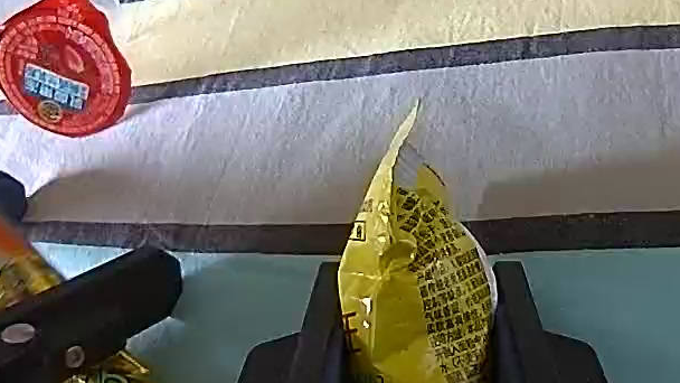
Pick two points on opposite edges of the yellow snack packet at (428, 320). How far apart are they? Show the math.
Actual size ≈ 2.2 cm
Edge pixels: (345, 328), (491, 315)
Apparent size = √((491 − 345)² + (328 − 315)²) = 147 px
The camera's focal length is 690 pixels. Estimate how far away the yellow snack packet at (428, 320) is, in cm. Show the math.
Distance = focal length × actual size / apparent size = 690 × 2.2 / 147 = 10.3 cm
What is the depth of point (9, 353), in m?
0.103
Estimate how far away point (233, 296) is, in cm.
14.8
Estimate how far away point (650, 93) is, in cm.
14.7
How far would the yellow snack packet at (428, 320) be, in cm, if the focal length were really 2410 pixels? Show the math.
Distance = focal length × actual size / apparent size = 2410 × 2.2 / 147 = 36.1 cm
